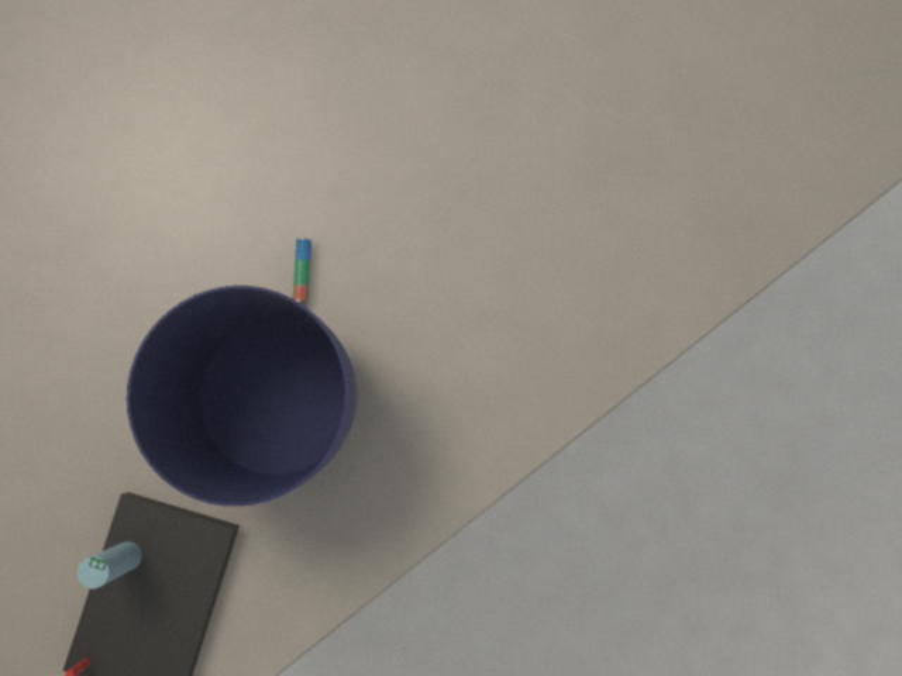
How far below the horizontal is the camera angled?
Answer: 85°
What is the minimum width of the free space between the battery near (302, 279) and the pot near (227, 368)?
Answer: 1 cm
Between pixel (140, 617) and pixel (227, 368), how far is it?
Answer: 17 cm
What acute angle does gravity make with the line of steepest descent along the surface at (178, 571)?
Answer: 90°
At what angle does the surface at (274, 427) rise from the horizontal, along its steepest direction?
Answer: 0°
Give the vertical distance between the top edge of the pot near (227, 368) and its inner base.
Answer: 10 cm
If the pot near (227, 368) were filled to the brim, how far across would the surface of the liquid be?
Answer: 12 cm
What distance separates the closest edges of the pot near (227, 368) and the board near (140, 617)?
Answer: 3 cm
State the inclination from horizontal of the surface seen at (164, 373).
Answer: 87°
